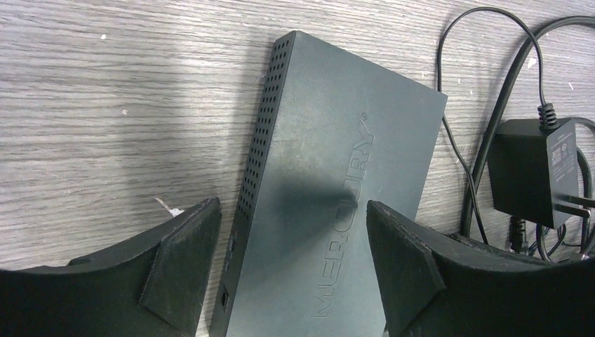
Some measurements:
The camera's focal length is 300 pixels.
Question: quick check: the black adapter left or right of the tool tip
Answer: right

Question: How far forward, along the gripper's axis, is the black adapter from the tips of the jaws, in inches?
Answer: 2.1 in

